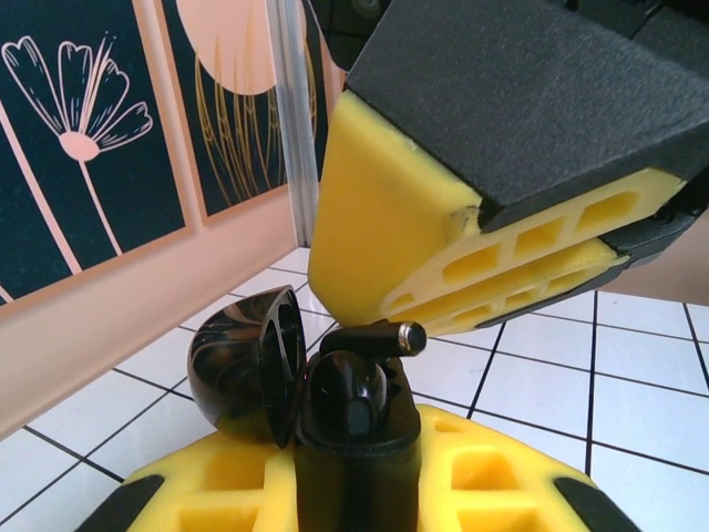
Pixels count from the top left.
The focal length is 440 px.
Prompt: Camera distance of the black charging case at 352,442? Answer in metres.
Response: approx. 0.062 metres

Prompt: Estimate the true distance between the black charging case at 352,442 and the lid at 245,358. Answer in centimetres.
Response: approx. 2.0 centimetres

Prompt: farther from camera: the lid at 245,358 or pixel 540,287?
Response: pixel 540,287

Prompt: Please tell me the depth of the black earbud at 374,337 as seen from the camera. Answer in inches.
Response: approx. 2.9 inches

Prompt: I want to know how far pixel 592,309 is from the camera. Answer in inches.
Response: approx. 21.9 inches

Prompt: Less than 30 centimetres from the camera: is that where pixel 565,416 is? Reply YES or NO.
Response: NO

